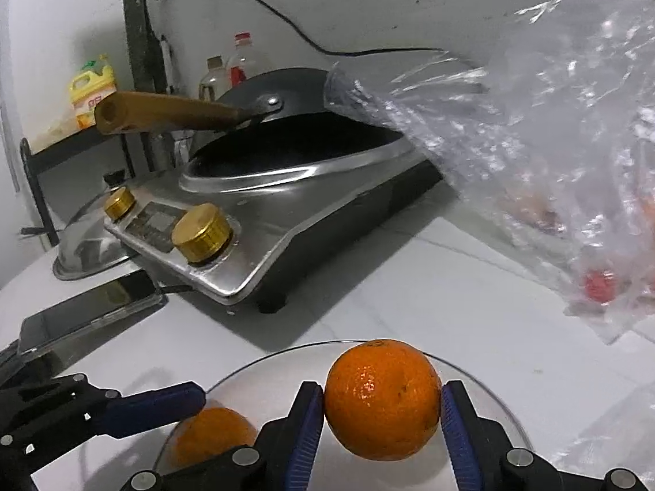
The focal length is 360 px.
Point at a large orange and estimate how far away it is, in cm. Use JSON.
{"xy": [381, 386], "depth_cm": 11.6}
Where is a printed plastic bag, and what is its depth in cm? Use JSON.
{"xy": [560, 139], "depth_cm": 22.0}
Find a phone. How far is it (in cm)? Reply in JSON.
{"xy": [134, 292], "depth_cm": 28.5}
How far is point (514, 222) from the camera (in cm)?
29.5
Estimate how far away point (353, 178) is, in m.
0.275
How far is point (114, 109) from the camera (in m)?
0.155
